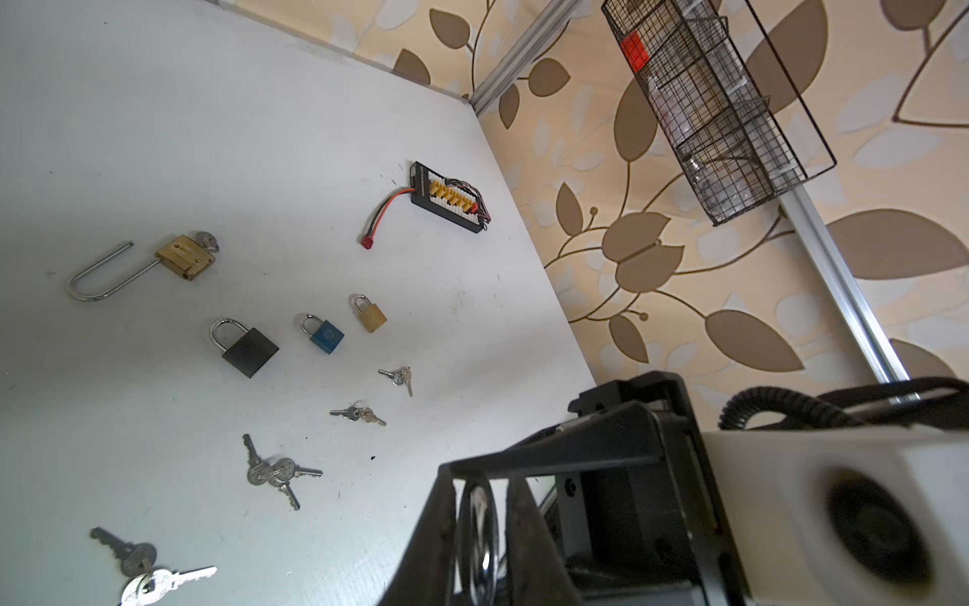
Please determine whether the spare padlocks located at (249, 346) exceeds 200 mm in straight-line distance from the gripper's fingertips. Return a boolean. True
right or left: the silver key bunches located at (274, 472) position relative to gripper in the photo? left
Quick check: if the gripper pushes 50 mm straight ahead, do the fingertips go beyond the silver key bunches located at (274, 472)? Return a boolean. False
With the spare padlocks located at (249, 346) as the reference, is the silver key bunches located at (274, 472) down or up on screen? down
